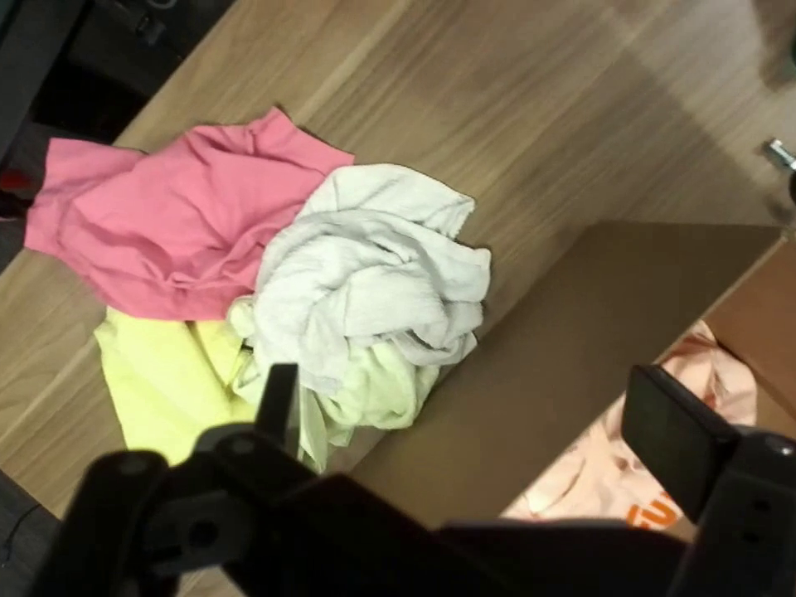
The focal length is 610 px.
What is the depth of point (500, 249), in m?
0.58
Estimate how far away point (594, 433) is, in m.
0.55
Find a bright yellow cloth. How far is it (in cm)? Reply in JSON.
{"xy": [172, 361], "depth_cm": 56.2}
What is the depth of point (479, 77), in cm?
55.7
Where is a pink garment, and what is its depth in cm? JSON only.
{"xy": [161, 222], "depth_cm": 54.7}
